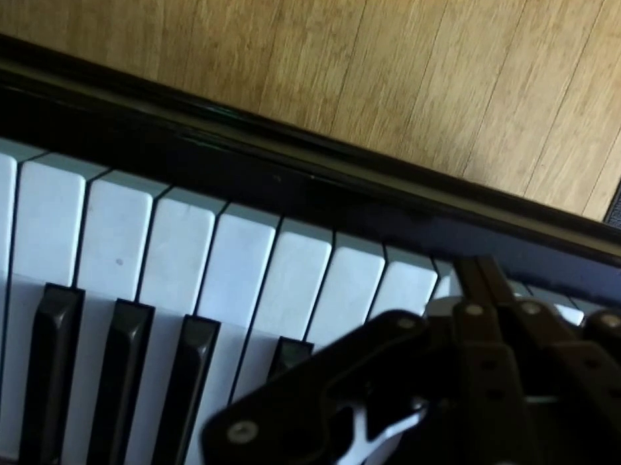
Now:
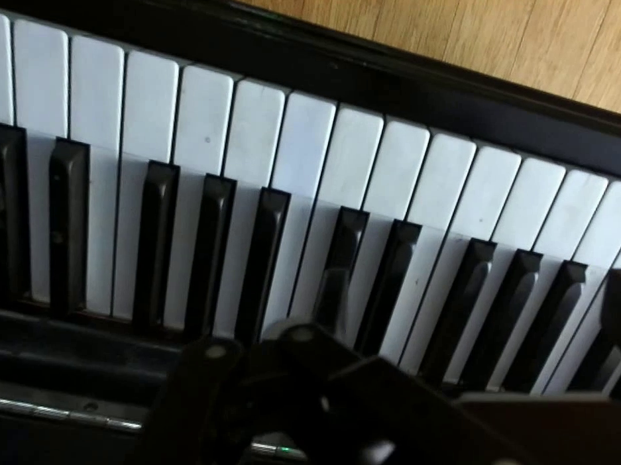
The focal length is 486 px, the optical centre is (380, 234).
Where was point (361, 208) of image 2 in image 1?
[304, 339]
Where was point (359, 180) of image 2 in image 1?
[302, 309]
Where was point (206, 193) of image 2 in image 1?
[116, 320]
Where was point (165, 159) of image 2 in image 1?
[66, 282]
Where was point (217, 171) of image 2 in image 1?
[130, 296]
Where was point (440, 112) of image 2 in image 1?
[399, 231]
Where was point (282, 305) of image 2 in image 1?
hidden
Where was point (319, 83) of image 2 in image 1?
[259, 192]
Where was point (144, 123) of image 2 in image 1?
[41, 241]
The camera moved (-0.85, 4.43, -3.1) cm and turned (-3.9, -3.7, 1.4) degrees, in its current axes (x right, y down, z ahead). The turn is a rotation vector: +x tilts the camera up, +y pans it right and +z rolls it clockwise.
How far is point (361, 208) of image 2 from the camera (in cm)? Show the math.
Match in image 1: (304, 339)
Lens distortion: small
Corrected for the turn = (304, 339) rotated by (3.9, 3.7, -1.4) degrees = (339, 306)
Shift in y = 306 - 208 = 98 px
Pixels from centre = 306 - 234 = 72 px
Depth = (focal length * move down - pixels from centre * move ahead) / shift = (486 * 4.43 - 72 * (-3.1)) / 98 = (2152.98 - (-223.2)) / 98 = 2376.18 / 98 = 24.2 cm
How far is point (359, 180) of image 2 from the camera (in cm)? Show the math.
Match in image 1: (302, 309)
Lens distortion: small
Corrected for the turn = (302, 309) rotated by (3.9, 3.7, -1.4) degrees = (336, 276)
Shift in y = 276 - 180 = 96 px
Pixels from centre = 276 - 234 = 42 px
Depth = (focal length * move down - pixels from centre * move ahead) / shift = (486 * 4.43 - 42 * (-3.1)) / 96 = (2152.98 - (-130.2)) / 96 = 2283.18 / 96 = 23.8 cm
